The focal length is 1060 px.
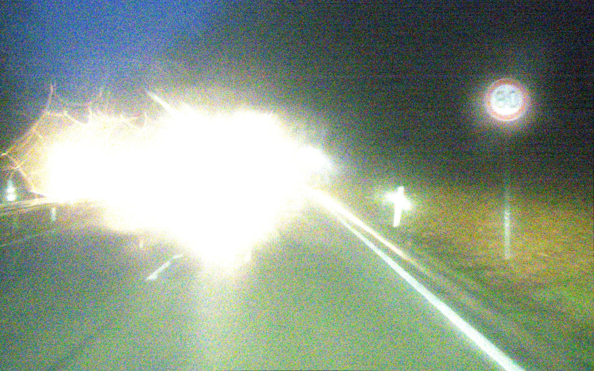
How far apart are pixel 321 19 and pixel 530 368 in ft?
127

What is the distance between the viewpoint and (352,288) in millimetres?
13314

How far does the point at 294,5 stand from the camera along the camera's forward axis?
145 ft

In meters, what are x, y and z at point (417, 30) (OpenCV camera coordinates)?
(1.71, -2.11, 14.87)

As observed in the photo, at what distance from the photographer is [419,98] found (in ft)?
48.8

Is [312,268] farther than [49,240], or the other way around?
[49,240]

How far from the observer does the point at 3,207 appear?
2441 centimetres

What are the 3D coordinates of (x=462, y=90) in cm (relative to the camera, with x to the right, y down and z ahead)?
(234, -128, 1486)

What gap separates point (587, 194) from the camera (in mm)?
16279

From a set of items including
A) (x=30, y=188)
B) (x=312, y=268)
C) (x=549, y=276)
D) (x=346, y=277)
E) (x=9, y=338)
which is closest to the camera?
(x=9, y=338)

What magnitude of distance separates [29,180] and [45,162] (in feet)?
1.93

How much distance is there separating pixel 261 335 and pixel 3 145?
1647 centimetres

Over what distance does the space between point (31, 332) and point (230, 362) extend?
8.30 ft

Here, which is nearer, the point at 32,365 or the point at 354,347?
the point at 32,365

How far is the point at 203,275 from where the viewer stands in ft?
48.7

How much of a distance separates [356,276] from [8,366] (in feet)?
24.8

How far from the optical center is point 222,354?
27.9 feet

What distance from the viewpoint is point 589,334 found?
886 centimetres

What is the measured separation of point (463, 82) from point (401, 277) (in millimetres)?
2852

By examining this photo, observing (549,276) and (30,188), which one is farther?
(30,188)

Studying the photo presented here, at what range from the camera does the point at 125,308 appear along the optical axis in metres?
11.2

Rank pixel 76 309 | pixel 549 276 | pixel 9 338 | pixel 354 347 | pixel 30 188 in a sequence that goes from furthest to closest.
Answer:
pixel 30 188 → pixel 549 276 → pixel 76 309 → pixel 9 338 → pixel 354 347

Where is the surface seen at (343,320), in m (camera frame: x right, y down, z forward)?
(0.48, 1.35, 10.34)
